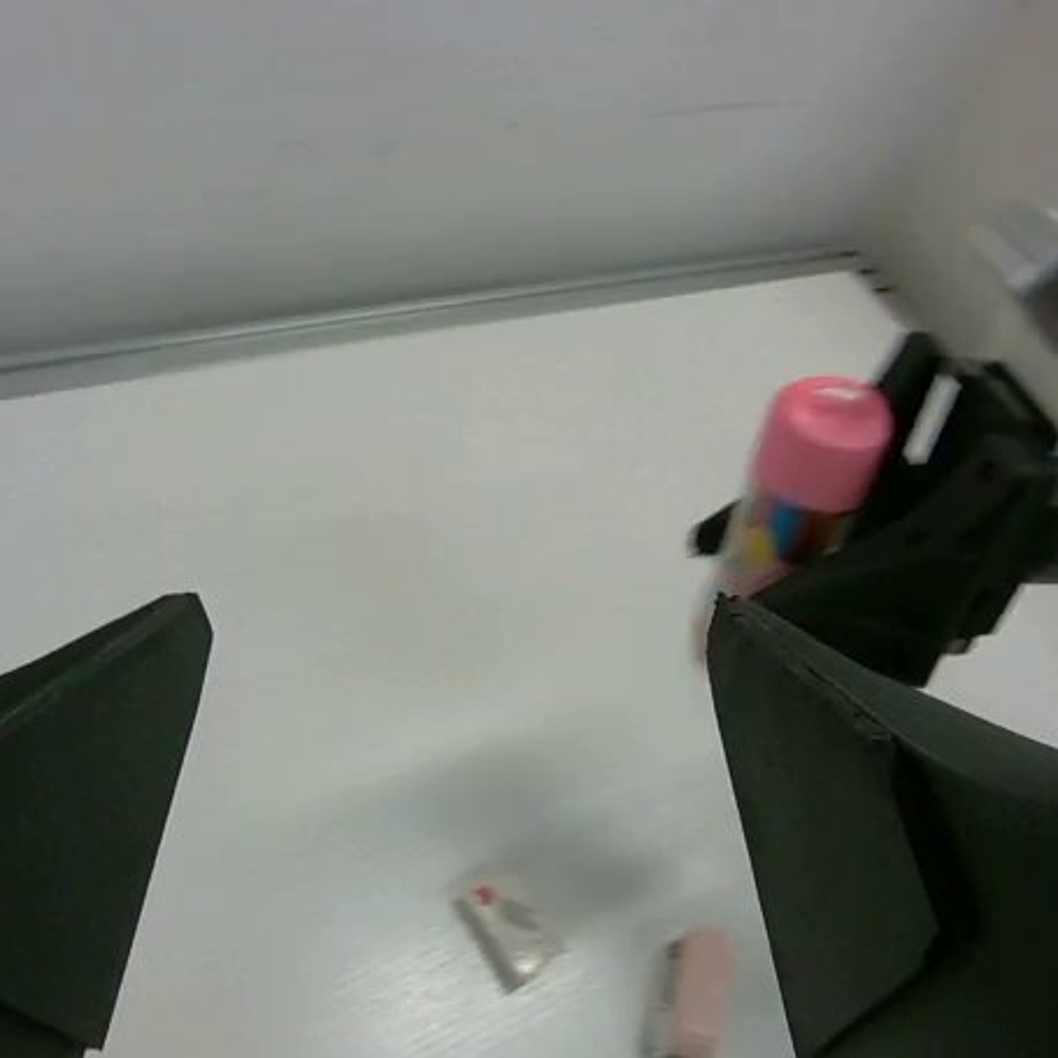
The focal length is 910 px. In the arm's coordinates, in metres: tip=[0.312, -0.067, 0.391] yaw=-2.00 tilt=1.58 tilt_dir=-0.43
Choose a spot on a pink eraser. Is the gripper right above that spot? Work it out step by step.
Pink eraser: at (696, 973)
Going straight down, the gripper lands at: (310, 1053)
Error right in the picture ~ 0.191 m
Error up in the picture ~ 0.036 m
Picture right, in the arm's axes = (cos(yaw), sin(yaw)) = (cos(-2.00), sin(-2.00)) = (-0.416, -0.909)
Picture up, in the arm's axes = (-sin(yaw), cos(yaw)) = (0.909, -0.416)
Move = error right * picture right + error up * picture up = 0.191 * (-0.416, -0.909) + 0.036 * (0.909, -0.416) = (-0.047, -0.189) m
Goal = tip + move = (0.312, -0.067) + (-0.047, -0.189) = (0.265, -0.256) m
Distance to move = sqrt((-0.047)**2 + (-0.189)**2) = 0.195 m
Lined up (within 0.02 m)? 0.195 >= 0.02, so no
